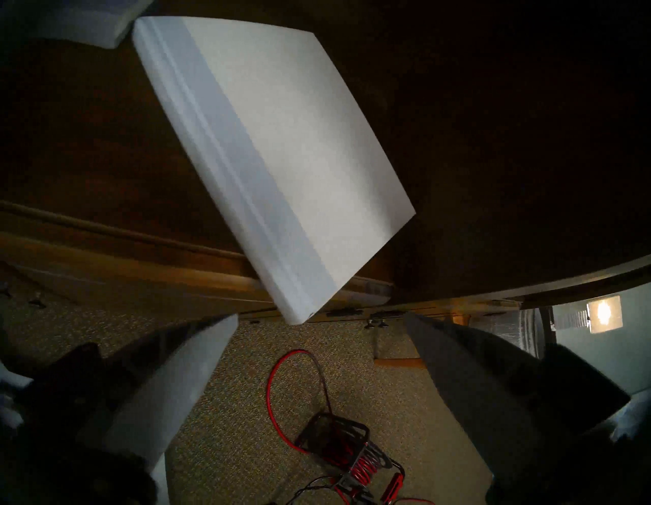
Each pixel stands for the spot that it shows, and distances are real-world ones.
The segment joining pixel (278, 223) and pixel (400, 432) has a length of 156.6 centimeters.
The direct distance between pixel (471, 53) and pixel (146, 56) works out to 33.4 centimeters.
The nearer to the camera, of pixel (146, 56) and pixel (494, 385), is pixel (494, 385).
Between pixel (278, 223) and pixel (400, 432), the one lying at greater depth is pixel (400, 432).
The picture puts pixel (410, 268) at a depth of 25.8 centimeters.
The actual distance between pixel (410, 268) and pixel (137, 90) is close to 27.7 centimeters.
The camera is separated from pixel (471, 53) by 24.5 centimeters.
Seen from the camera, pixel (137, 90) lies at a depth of 13.7 centimeters.
